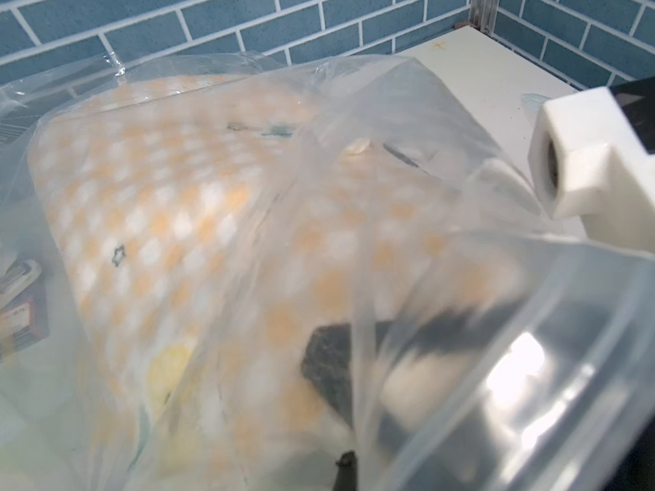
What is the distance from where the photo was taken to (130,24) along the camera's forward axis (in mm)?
456

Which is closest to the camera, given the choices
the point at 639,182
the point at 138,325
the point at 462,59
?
the point at 639,182

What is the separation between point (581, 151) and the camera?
107 millimetres

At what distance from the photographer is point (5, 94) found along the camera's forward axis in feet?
1.456

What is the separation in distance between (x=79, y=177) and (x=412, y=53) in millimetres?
489

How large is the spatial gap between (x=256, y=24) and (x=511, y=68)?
0.364 metres

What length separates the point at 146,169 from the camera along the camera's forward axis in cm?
26.8

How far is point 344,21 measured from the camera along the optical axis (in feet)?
1.813

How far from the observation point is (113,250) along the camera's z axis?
243mm

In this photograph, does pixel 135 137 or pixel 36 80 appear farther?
pixel 36 80

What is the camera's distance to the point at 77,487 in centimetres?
29.4

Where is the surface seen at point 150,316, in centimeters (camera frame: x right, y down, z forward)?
(-10.2, 3.9, 22.8)

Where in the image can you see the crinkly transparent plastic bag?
(417, 130)

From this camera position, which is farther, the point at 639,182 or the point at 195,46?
the point at 195,46

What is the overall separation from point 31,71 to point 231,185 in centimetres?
34.9

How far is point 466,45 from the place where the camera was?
0.578m

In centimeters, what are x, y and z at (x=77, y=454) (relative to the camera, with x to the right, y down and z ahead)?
(-19.5, 15.4, 30.9)

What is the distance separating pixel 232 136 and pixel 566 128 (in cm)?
23.6
